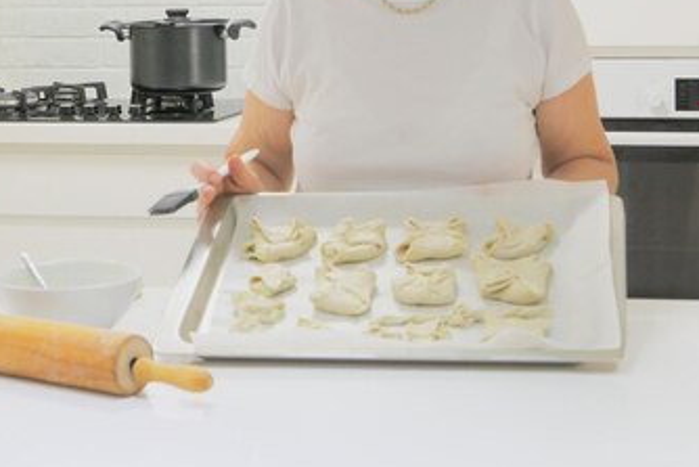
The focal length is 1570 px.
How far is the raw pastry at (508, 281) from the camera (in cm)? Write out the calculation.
Edge pixels: (475, 279), (551, 276)
Actual size ≈ 8.4 cm
Size in pixels = √((551 - 475)² + (279 - 276)²) = 76 px
Distance from the camera = focal length · actual size / size in pixels = 1570 · 8.4 / 76 = 173.5 cm
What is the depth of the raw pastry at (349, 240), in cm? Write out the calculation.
Edge pixels: (320, 245), (386, 240)
Actual size ≈ 7.8 cm
Size in pixels = √((386 - 320)² + (245 - 240)²) = 66 px
Distance from the camera = focal length · actual size / size in pixels = 1570 · 7.8 / 66 = 185.5 cm
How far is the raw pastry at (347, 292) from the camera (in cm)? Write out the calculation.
Edge pixels: (311, 293), (376, 293)
Actual size ≈ 7.2 cm
Size in pixels = 376 - 311 = 65 px
Distance from the camera = focal length · actual size / size in pixels = 1570 · 7.2 / 65 = 173.9 cm
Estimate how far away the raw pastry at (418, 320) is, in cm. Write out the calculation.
Edge pixels: (370, 333), (481, 317)
Actual size ≈ 12.1 cm
Size in pixels = √((481 - 370)² + (333 - 317)²) = 112 px
Distance from the camera = focal length · actual size / size in pixels = 1570 · 12.1 / 112 = 169.6 cm
